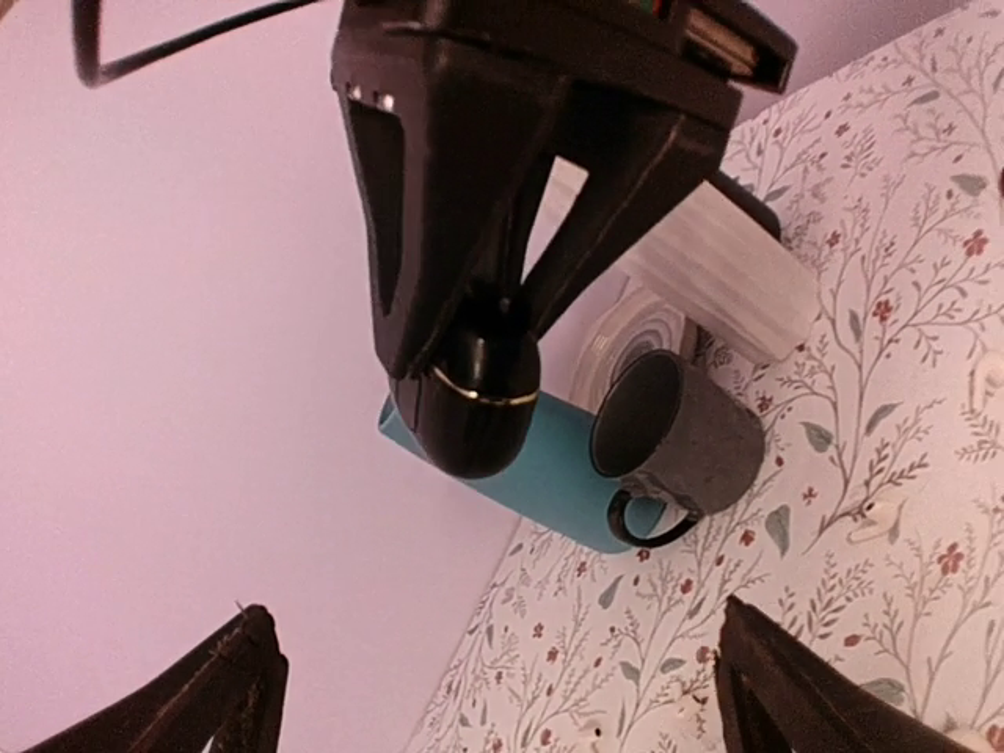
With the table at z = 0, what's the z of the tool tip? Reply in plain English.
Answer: I'd estimate 21.1 centimetres.
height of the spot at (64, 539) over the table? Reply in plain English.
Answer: It's 46.7 centimetres up.
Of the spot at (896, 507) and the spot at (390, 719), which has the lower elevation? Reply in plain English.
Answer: It's the spot at (896, 507).
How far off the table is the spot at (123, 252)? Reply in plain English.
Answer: It's 53.8 centimetres up.
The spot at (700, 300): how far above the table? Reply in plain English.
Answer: Its height is 8.6 centimetres.
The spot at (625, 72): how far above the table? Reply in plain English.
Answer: Its height is 24.4 centimetres.
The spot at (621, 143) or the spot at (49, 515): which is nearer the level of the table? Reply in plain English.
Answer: It's the spot at (621, 143).
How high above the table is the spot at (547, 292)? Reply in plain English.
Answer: Its height is 22.8 centimetres.
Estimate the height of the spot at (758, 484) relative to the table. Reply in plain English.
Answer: Its height is 0.0 centimetres.
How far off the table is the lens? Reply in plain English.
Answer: It's 26.0 centimetres up.
